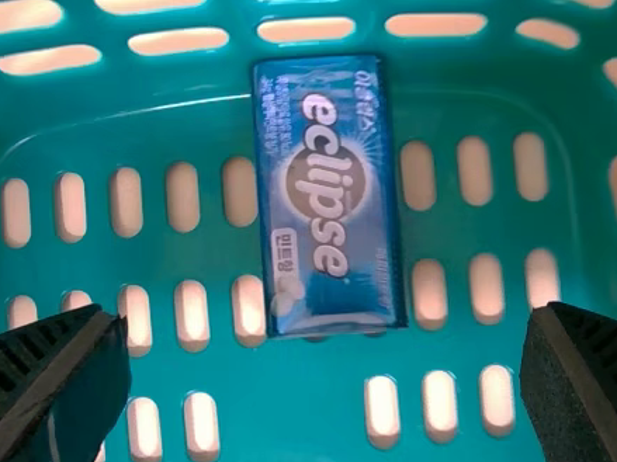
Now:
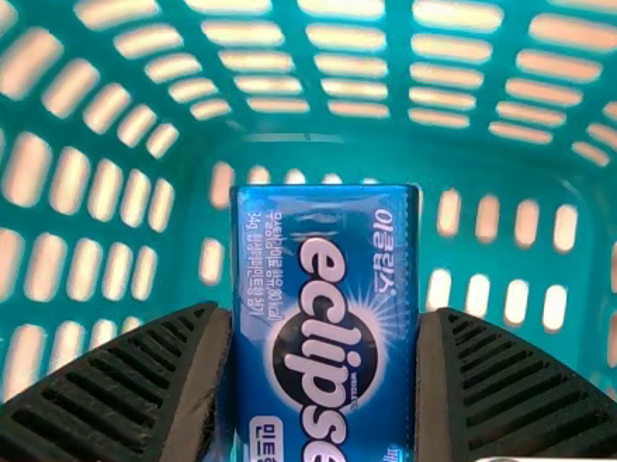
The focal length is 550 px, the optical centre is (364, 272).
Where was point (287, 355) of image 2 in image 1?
moved
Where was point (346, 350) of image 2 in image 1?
moved
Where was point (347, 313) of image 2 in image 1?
moved
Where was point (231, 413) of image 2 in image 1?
on the gripper
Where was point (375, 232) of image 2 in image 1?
moved
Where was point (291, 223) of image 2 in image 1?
moved
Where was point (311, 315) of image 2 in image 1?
moved
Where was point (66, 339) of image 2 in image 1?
out of view
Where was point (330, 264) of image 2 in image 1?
moved
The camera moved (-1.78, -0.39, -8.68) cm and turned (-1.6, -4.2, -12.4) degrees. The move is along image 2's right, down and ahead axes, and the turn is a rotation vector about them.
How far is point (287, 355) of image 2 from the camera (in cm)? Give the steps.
Same point in image 1: it moved, so can't triangulate
Estimated depth: about 11.0 cm
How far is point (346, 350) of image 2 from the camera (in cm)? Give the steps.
Same point in image 1: it moved, so can't triangulate
Estimated depth: about 11.1 cm
